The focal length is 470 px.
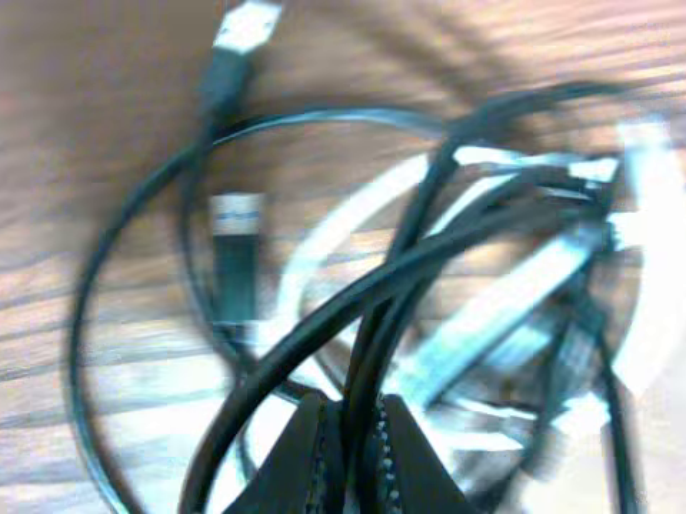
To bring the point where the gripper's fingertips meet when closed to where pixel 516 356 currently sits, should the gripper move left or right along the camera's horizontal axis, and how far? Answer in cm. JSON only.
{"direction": "right", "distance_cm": 6.5}

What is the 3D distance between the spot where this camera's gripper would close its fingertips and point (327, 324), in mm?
20

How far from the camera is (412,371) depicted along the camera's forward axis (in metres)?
0.167

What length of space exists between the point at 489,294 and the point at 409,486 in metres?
0.120

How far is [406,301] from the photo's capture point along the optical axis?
106 mm

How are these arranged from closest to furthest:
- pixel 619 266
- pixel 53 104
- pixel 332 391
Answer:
pixel 53 104 < pixel 332 391 < pixel 619 266

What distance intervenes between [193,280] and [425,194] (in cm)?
8.3

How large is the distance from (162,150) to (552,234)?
141mm

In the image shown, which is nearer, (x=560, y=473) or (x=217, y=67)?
(x=217, y=67)

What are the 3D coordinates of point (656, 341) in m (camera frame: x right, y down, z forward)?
(0.135, 0.037, 0.195)

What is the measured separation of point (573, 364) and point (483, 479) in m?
0.057

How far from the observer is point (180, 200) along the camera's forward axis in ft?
0.482

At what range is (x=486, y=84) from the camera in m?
0.166

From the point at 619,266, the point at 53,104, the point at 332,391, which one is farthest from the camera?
the point at 619,266

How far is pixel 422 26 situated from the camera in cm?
15.8

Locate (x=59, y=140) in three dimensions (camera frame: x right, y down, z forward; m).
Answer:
(-0.084, -0.034, 0.138)

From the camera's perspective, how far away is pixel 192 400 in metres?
0.154

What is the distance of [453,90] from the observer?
16.3 centimetres

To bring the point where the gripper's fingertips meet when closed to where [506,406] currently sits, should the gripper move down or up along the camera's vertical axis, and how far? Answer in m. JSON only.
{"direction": "down", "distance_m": 0.024}

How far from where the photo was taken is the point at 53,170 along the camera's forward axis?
13.8 cm

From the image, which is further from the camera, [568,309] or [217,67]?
[568,309]

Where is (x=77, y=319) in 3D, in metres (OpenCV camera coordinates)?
(-0.082, 0.019, 0.144)

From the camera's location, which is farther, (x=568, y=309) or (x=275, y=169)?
(x=568, y=309)

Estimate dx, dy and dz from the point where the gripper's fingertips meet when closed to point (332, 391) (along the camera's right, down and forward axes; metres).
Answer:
(-0.005, 0.014, 0.069)

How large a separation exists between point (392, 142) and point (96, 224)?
9.8cm

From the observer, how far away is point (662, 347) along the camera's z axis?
19.6 centimetres

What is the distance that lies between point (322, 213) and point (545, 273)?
0.289ft
